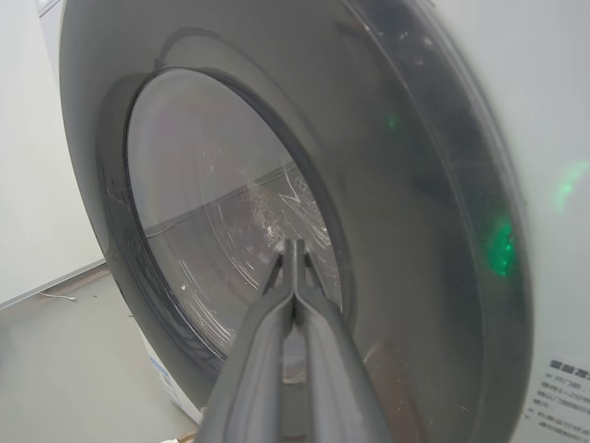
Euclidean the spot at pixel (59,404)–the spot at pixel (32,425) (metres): 0.057
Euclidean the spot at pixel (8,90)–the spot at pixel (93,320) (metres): 0.679
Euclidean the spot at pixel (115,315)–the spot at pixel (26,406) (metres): 0.315
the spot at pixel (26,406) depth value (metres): 0.588
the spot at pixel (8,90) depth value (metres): 0.777
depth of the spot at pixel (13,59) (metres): 0.759
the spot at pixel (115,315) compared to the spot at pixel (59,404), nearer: spot at pixel (59,404)
